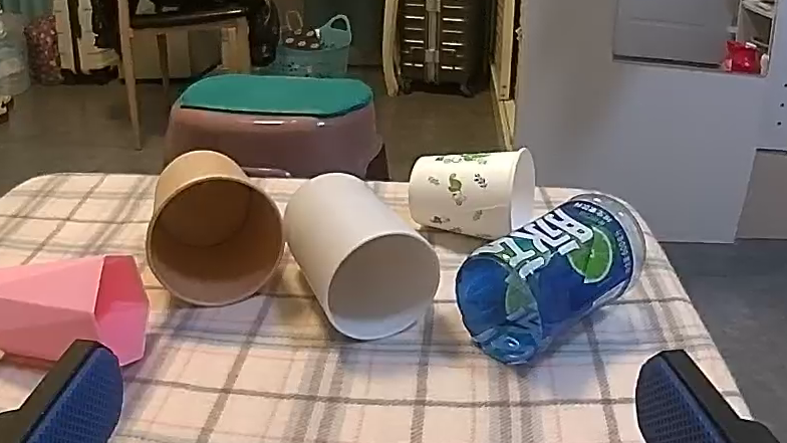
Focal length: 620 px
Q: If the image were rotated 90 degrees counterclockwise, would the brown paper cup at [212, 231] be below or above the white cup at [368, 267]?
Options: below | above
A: below
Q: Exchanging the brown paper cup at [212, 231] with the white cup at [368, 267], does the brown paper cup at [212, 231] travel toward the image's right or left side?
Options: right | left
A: right
